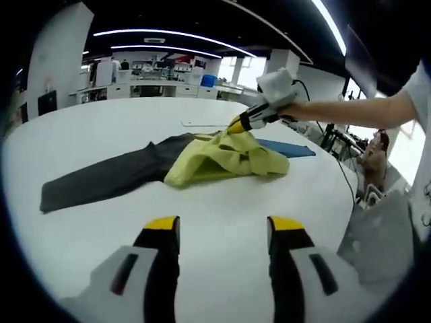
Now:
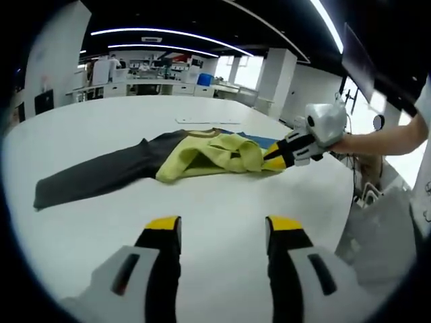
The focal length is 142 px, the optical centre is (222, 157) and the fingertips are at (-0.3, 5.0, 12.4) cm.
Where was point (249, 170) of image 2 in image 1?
[255, 174]
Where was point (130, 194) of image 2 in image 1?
[139, 198]
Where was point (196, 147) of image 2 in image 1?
[204, 150]
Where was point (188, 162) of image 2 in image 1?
[196, 166]
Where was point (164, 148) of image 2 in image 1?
[171, 151]
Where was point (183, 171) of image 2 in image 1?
[191, 175]
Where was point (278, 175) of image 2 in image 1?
[283, 178]
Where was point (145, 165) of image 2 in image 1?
[153, 168]
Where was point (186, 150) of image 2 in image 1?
[193, 153]
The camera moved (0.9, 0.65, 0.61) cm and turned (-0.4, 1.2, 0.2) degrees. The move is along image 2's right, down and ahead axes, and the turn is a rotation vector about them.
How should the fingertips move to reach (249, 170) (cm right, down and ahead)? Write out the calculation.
Same point in image 1: (255, 174)
Lens distortion: small
Corrected for the turn = (255, 174) rotated by (0.4, -1.2, -0.2) degrees = (252, 173)
Shift in x = 252 - 249 = 3 px, too small to triangulate
Depth ~ 32.4 cm
Right of the camera = (x - centre x) * depth / focal length = (249 - 222) * 32.4 / 142 = 6.2 cm
Down from the camera = (y - centre y) * depth / focal length = (170 - 157) * 32.4 / 142 = 3.0 cm
From the fingertips = (right, down, depth) - fingertips = (6.2, 3.0, 32.4) - (-0.3, 5.0, 12.4) = (6.5, -2.0, 20.0) cm
Would closing now pinch that exact spot? no
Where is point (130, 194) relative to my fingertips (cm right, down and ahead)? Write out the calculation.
Same point in image 1: (139, 198)
Lens distortion: too large to triangulate
Depth ~ 19.3 cm
Right of the camera ~ -15.0 cm
Down from the camera ~ 6.1 cm
From the fingertips = (right, down, depth) - fingertips = (-15.0, 6.1, 19.3) - (-0.3, 5.0, 12.4) = (-14.7, 1.1, 6.9) cm
Would closing now pinch that exact spot? no
